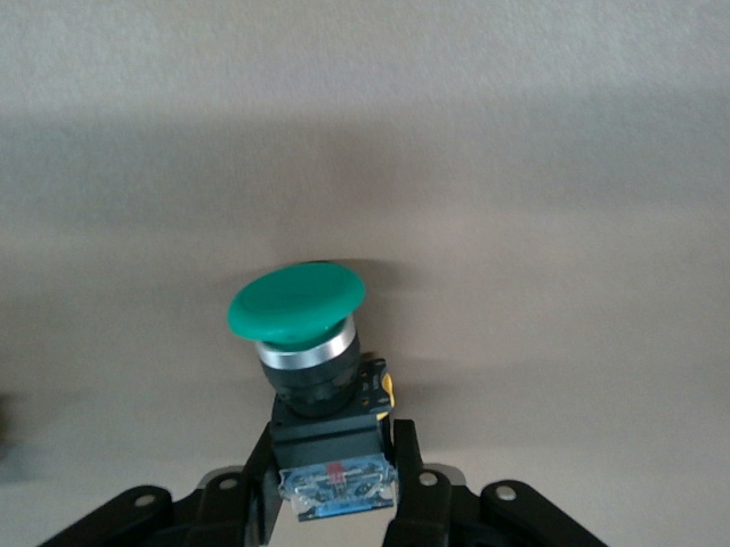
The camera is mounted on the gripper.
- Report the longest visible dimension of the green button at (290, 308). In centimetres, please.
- around 3.8 centimetres
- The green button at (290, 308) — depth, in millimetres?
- Estimated at 117 millimetres.
